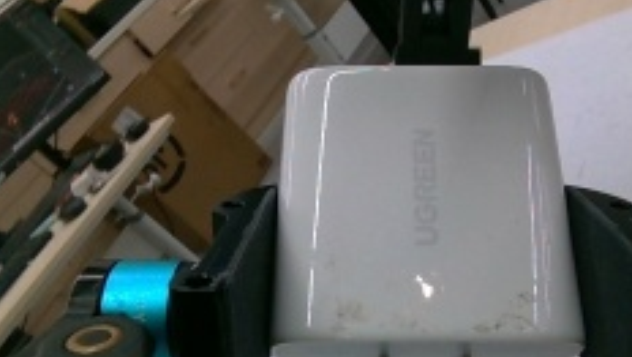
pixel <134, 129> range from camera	1.63m.
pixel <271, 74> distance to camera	3.00m.
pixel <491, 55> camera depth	0.55m.
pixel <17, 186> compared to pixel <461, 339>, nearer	Pixel <461, 339>.
